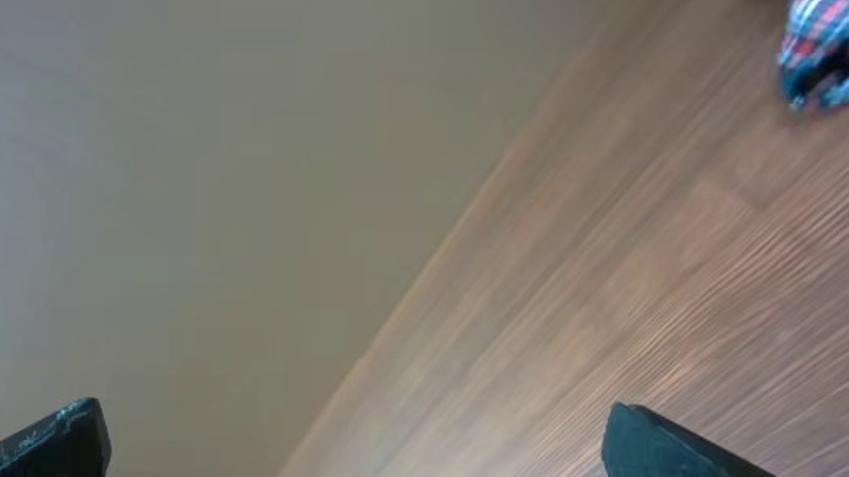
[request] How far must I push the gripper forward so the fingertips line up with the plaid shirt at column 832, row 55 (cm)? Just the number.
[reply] 18.5
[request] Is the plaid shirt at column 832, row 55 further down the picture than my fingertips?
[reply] no
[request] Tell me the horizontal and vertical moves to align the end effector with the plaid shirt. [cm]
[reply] 21.7 to the right, then 4.8 up
